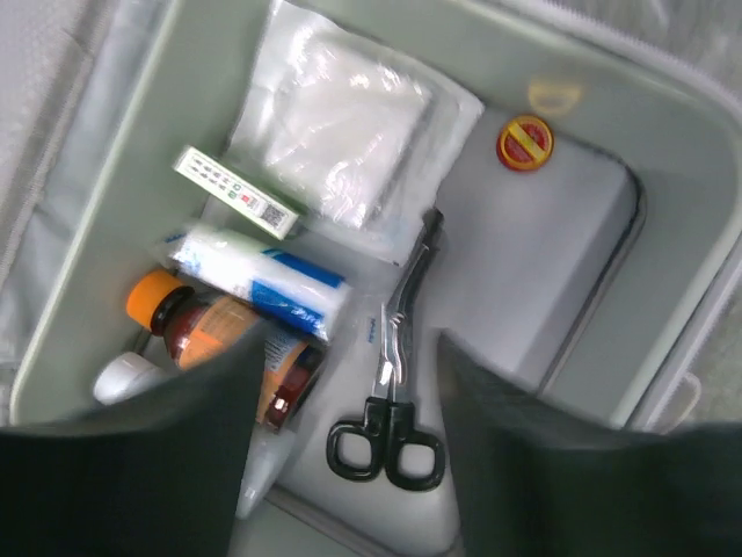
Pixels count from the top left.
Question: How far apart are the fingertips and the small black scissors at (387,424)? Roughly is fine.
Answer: 0.10m.

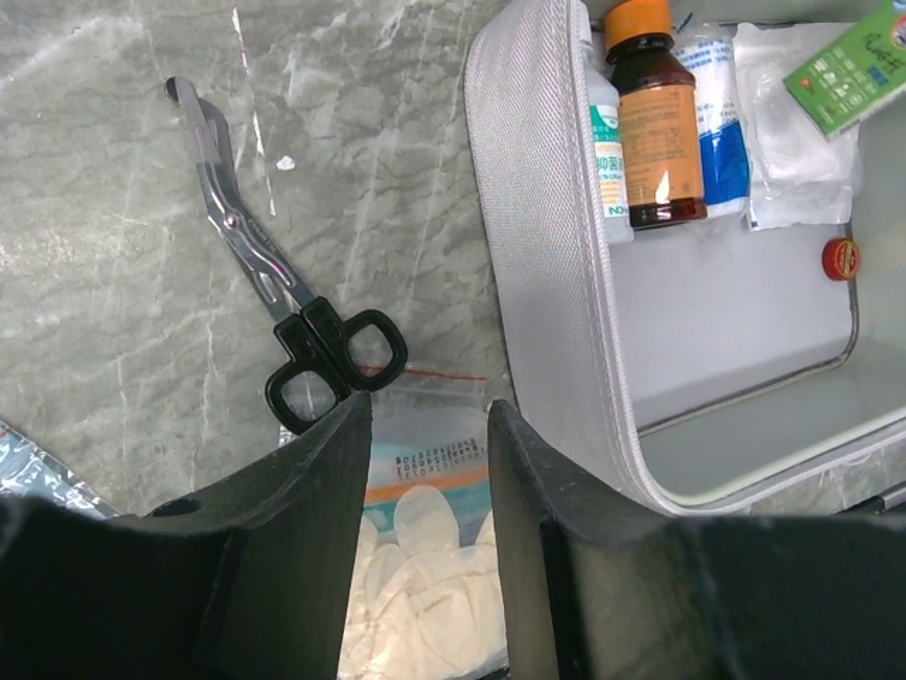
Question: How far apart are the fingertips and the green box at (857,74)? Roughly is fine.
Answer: 0.25m.

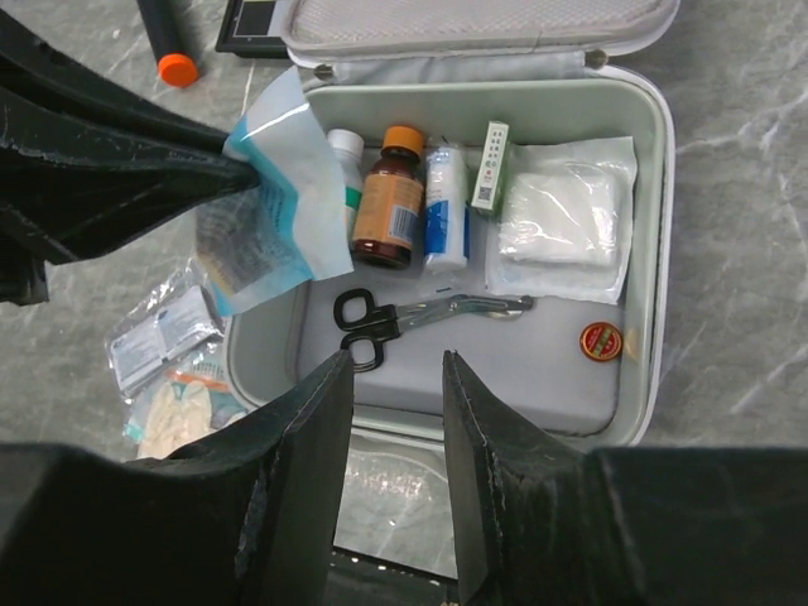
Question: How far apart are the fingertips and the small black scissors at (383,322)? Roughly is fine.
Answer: 0.22m.

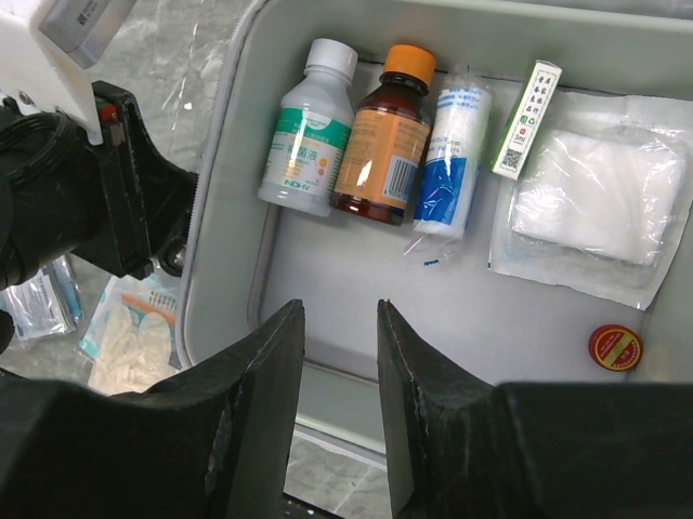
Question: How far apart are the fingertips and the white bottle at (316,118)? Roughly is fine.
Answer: 0.13m.

